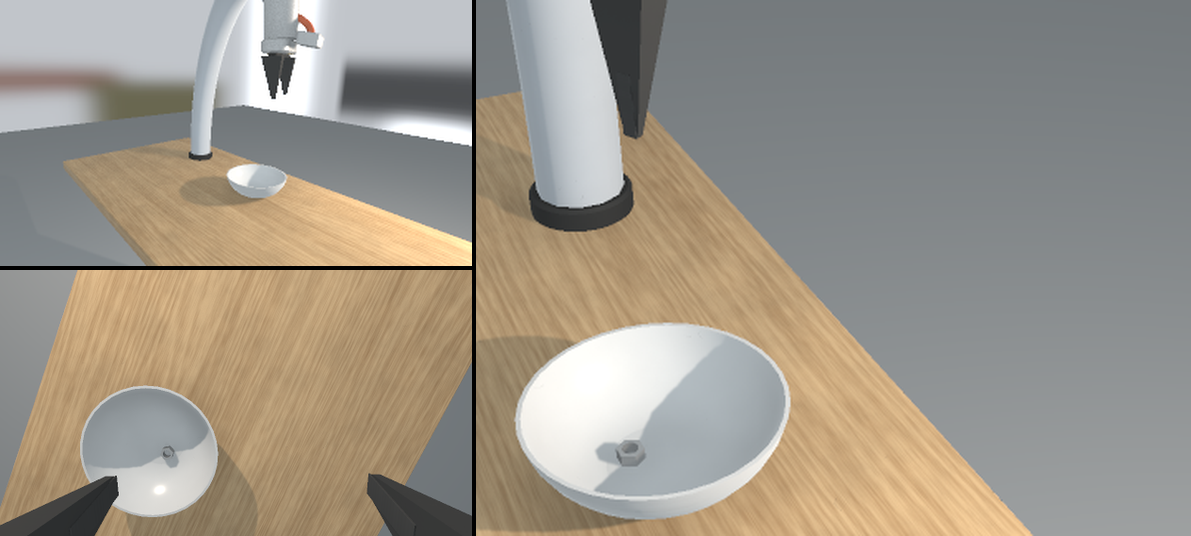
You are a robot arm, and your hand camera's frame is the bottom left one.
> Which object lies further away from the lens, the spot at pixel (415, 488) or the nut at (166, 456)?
the spot at pixel (415, 488)
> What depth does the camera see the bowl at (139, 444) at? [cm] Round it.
41 centimeters
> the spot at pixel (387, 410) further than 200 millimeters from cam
yes
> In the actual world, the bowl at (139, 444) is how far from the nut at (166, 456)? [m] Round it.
0.04 meters
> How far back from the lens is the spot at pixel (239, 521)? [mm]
430 millimeters
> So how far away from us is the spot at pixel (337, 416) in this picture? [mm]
395 millimeters
